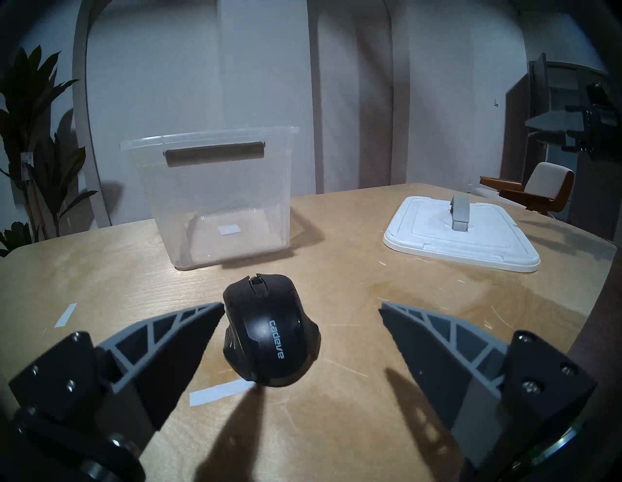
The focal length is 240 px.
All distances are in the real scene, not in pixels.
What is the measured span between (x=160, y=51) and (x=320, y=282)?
1.610m

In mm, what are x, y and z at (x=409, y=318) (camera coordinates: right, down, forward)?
(40, 31, 89)

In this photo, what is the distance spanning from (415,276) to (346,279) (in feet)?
0.257

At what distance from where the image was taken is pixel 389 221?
0.432 metres

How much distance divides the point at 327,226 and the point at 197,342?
0.347 m

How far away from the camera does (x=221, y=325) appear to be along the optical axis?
202 mm

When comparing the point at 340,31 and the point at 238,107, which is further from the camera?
the point at 340,31

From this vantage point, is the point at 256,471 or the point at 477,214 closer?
the point at 256,471

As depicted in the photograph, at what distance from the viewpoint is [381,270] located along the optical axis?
27.4 cm

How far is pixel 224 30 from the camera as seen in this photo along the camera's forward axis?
1.055 m

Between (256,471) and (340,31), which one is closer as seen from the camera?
(256,471)

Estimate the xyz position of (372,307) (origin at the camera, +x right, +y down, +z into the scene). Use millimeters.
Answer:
(61, 63, 215)

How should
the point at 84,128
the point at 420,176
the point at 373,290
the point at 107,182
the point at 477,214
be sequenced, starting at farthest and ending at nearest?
the point at 420,176, the point at 107,182, the point at 84,128, the point at 477,214, the point at 373,290

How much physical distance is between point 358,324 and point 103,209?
5.338 ft

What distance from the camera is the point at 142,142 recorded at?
21.6cm

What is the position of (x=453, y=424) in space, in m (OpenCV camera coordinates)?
(0.047, 0.059, 0.063)

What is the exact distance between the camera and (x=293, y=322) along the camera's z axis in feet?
0.523

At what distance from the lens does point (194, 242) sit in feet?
0.942

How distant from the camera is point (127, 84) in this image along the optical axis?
109.0 centimetres

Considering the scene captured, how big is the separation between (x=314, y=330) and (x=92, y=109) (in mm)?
1690

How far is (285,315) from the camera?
0.162 m

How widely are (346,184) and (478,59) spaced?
2107mm

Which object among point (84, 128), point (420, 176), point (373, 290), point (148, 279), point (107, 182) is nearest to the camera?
point (373, 290)
